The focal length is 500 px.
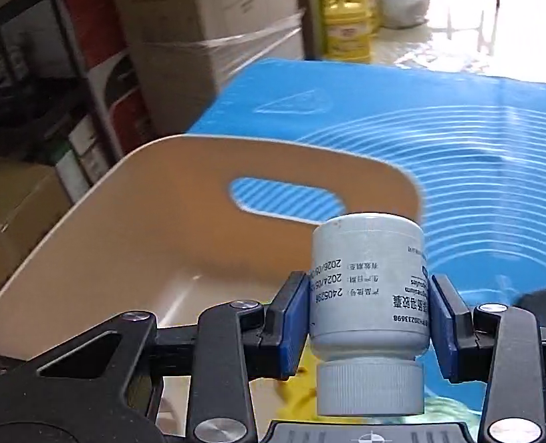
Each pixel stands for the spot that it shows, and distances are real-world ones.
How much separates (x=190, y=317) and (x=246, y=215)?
0.088 m

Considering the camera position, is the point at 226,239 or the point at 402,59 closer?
the point at 226,239

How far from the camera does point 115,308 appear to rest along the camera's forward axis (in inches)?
13.11

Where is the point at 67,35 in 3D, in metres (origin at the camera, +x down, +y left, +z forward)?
(-0.389, 0.469, 0.982)

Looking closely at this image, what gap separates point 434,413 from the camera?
25.8 cm

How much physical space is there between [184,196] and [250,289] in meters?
0.084

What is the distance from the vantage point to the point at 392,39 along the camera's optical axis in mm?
1655

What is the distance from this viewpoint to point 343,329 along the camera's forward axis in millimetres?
114

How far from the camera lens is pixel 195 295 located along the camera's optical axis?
14.86 inches

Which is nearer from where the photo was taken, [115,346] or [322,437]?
[322,437]

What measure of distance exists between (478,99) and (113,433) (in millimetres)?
528

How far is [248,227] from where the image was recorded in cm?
35.5

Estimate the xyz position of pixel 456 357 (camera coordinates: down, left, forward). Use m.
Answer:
(0.028, -0.035, 0.092)

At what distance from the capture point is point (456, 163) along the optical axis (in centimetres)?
43.4

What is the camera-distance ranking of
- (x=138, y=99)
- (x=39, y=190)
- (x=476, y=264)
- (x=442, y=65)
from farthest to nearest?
(x=442, y=65) → (x=138, y=99) → (x=39, y=190) → (x=476, y=264)

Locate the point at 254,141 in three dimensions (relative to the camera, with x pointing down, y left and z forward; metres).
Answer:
(-0.049, 0.012, 0.309)

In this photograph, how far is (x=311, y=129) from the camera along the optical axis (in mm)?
515

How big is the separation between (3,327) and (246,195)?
0.260m

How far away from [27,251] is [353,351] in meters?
0.983

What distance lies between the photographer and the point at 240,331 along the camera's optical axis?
0.100 meters

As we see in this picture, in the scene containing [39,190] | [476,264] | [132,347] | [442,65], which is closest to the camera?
[132,347]

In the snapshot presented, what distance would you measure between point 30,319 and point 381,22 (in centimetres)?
170.4

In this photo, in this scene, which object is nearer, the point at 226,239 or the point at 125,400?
the point at 125,400
